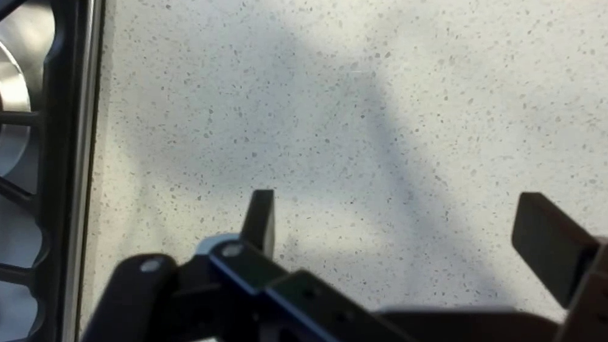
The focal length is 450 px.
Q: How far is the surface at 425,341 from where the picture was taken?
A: Roughly 8.8 cm
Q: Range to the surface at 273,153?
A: Roughly 38.1 cm
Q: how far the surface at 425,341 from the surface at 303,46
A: Roughly 30.6 cm
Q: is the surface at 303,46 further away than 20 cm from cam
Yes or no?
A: Yes
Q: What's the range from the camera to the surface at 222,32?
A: Roughly 36.4 cm
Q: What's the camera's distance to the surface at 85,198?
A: Roughly 38.6 cm
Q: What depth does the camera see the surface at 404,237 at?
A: Roughly 38.7 cm
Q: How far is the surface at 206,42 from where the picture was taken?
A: Roughly 36.6 cm
